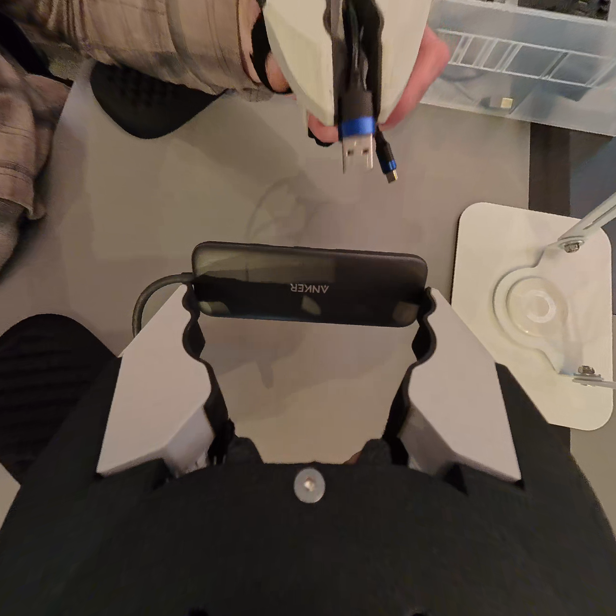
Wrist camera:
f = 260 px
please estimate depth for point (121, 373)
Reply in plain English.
Close to 77 mm.
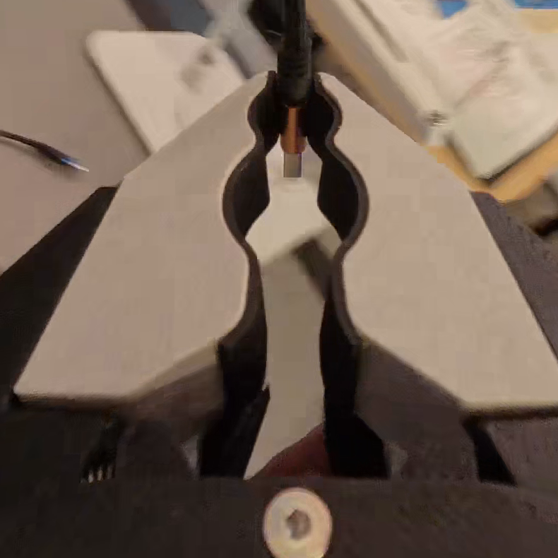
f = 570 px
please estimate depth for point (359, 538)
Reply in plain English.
Close to 56 mm.
